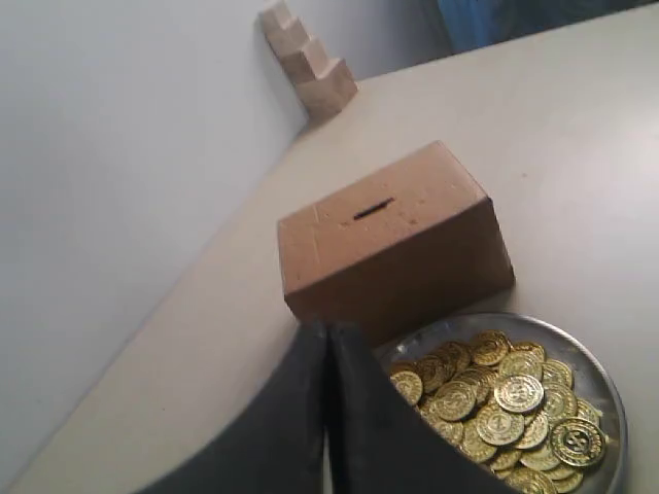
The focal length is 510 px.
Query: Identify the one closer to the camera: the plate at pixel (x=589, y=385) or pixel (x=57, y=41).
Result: The closer one is the plate at pixel (x=589, y=385).
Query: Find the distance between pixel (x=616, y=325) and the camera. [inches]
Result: It's roughly 15.5 inches from the lens.
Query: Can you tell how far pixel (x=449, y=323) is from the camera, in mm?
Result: 453 millimeters from the camera.
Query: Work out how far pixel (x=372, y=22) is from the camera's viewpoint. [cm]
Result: About 128.6 centimeters from the camera.
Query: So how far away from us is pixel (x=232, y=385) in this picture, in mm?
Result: 541 millimeters or so.
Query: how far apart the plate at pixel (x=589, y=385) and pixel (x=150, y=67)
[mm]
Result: 661 millimeters
